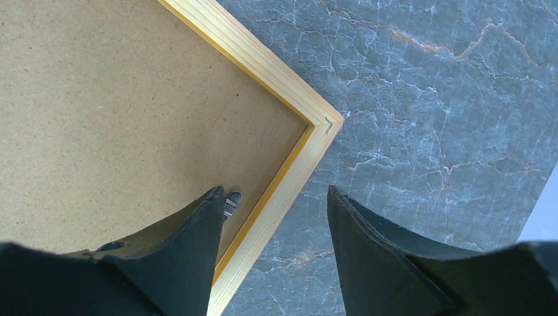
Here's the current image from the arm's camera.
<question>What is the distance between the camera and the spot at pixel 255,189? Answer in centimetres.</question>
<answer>The depth is 17 cm.</answer>
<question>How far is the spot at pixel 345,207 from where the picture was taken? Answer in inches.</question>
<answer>4 in or so.</answer>
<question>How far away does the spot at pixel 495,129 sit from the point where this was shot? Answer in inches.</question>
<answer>10 in or so.</answer>
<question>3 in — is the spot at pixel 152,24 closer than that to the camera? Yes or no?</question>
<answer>No.</answer>
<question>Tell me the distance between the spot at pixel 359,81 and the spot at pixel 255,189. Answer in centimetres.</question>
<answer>About 10 cm apart.</answer>
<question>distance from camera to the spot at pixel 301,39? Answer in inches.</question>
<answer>I'd estimate 7 in.</answer>
